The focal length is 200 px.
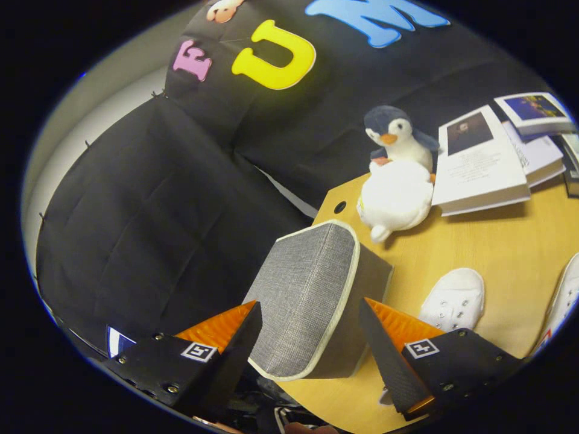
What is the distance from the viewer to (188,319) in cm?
80.0

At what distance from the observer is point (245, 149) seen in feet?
3.531

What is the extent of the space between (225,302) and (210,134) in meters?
1.121

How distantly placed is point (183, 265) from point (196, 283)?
12.5 cm

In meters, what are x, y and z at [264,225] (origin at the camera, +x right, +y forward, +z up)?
(-0.141, 1.105, -0.055)

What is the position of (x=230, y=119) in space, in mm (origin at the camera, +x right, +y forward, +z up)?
(-326, 903, 596)

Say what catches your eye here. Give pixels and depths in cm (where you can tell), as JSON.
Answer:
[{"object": "grey fabric storage box", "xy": [310, 301], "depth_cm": 21.7}, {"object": "plush penguin", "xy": [403, 149], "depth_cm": 34.6}, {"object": "white booklet", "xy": [479, 163]}, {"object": "black cloth wall", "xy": [160, 199], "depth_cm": 91.9}, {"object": "wooden table", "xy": [509, 241]}]

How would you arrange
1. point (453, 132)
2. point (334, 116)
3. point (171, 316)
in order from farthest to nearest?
point (171, 316), point (334, 116), point (453, 132)

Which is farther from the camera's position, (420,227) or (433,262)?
(420,227)

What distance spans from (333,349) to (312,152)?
2.663 ft

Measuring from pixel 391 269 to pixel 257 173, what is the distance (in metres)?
0.999

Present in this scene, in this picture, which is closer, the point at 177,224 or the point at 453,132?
the point at 453,132

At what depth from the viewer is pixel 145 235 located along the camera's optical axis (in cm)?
82.9

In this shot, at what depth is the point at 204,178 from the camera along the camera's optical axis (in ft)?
3.414

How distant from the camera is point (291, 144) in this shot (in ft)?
2.802

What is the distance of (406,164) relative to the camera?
12.75 inches

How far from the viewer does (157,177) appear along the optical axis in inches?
36.96

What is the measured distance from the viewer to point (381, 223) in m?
0.360
